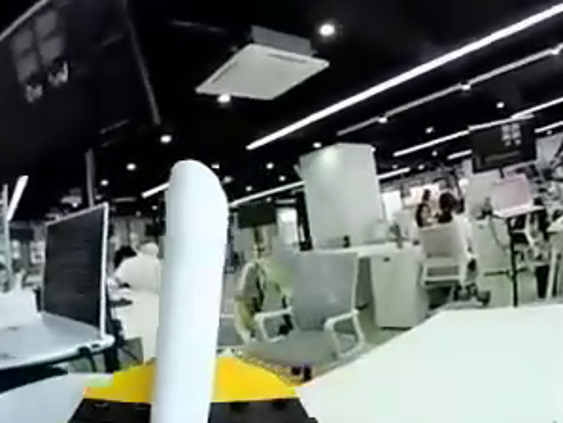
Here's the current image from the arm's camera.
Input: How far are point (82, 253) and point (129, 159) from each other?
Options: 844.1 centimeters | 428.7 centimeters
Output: 428.7 centimeters
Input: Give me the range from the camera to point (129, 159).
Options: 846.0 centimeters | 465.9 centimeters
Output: 465.9 centimeters
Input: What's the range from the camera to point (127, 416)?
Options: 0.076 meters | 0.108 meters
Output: 0.076 meters
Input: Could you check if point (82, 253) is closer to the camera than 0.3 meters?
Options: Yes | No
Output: No
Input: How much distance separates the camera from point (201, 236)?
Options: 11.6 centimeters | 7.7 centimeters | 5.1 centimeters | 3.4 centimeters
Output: 7.7 centimeters
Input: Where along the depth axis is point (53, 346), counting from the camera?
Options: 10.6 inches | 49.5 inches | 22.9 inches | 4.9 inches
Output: 22.9 inches
